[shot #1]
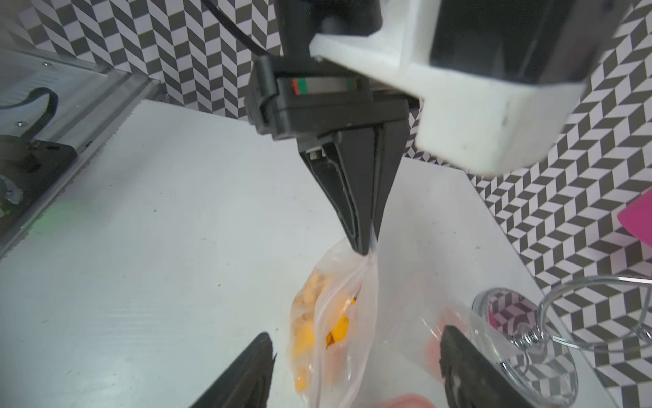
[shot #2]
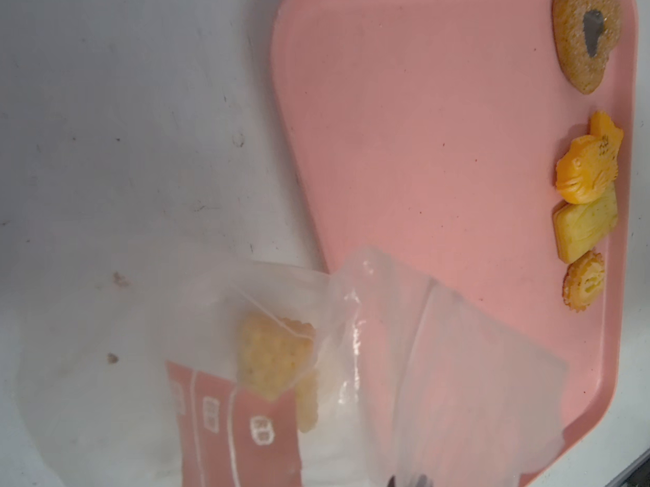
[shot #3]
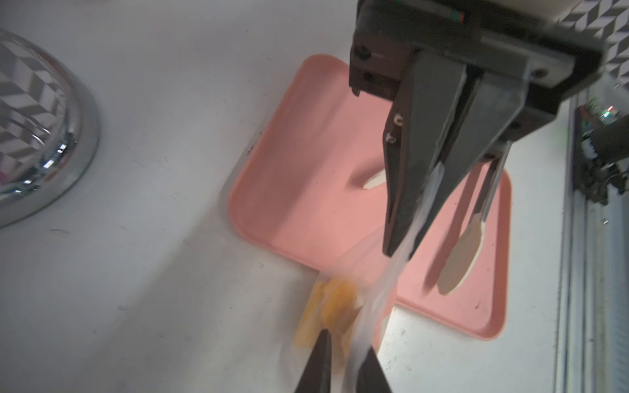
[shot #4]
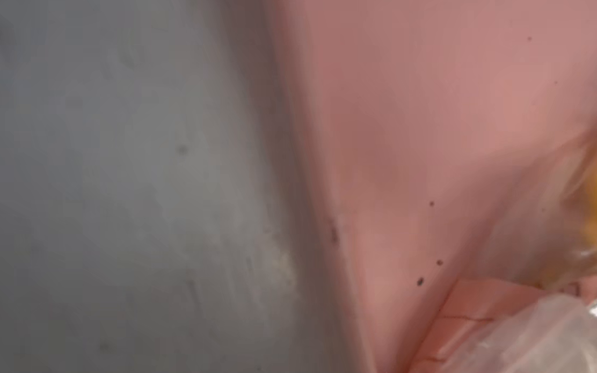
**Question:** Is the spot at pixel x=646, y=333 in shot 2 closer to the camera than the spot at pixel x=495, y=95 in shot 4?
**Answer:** no

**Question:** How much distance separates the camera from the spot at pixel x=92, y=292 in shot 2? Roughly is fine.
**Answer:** about 6 in

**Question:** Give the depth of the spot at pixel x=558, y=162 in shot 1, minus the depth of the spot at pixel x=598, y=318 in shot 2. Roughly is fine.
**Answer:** 9 in

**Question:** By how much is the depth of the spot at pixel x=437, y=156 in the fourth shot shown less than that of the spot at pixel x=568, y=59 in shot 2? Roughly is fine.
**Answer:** 4 in

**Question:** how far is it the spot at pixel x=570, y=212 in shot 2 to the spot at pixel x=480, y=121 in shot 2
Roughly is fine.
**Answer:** about 3 in

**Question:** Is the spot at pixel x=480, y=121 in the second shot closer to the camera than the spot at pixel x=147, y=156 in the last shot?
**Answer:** no

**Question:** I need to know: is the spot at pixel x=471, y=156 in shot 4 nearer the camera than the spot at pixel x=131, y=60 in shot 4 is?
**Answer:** no

